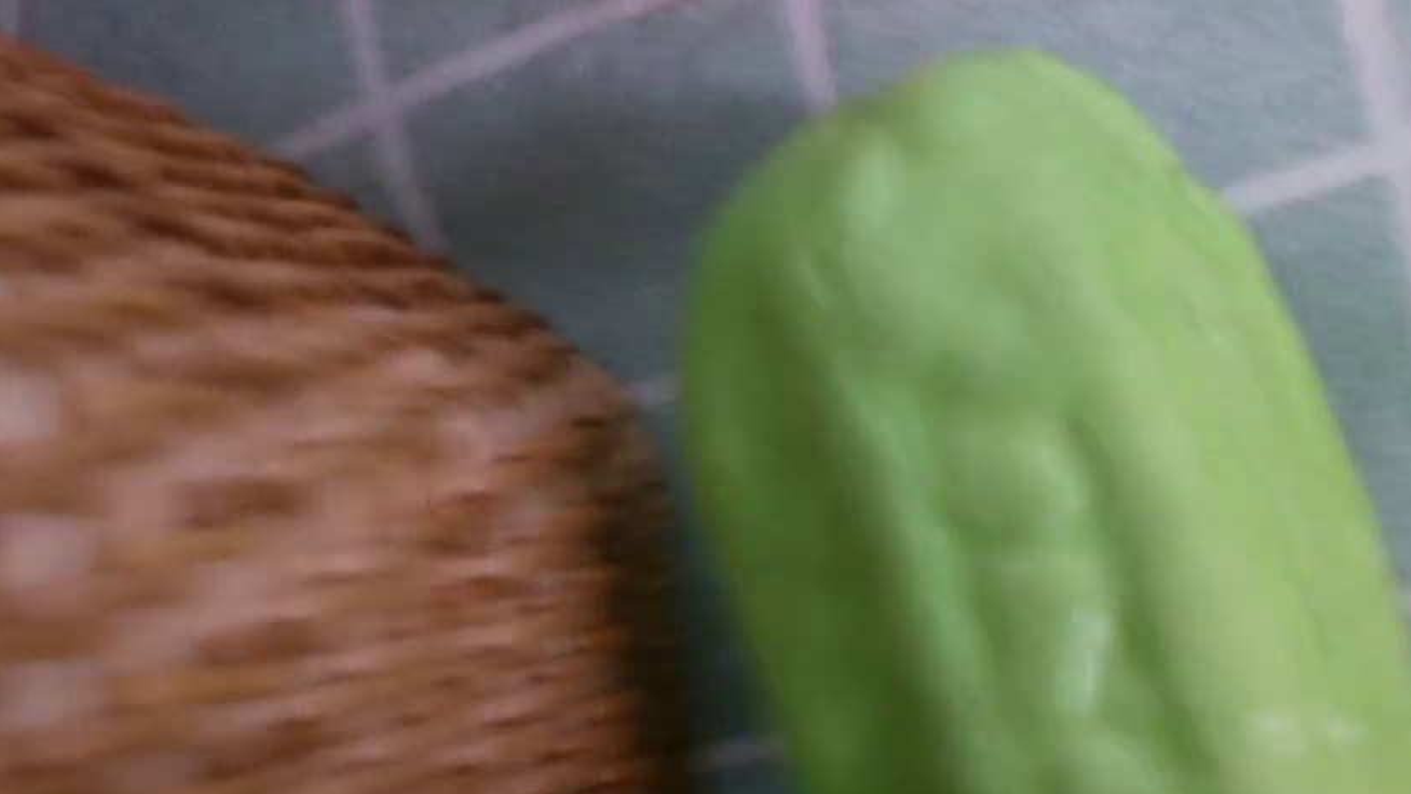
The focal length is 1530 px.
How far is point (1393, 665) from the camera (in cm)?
11.4
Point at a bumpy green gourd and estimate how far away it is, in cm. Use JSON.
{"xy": [1056, 643], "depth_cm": 10.6}
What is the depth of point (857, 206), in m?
0.11
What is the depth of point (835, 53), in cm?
16.5
